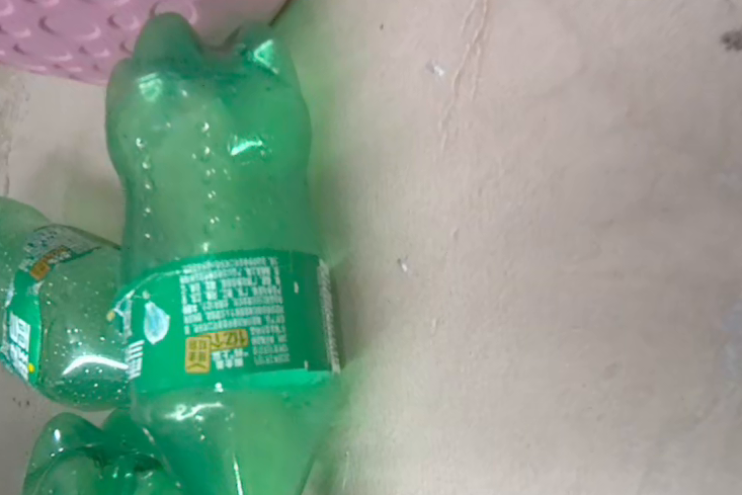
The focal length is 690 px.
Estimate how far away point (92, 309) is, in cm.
24.7
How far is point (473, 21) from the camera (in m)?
0.190
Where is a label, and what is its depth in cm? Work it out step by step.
Location: (216, 317)
Endpoints: (124, 331), (332, 306)
Size in the image = √((332 − 124)² + (331 − 306)²) = 209 px
Real size ≈ 5.8 cm
Distance from the camera = focal length × real size ÷ size in the image = 690 × 5.8 ÷ 209 = 19.1 cm
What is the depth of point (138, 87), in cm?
19.1
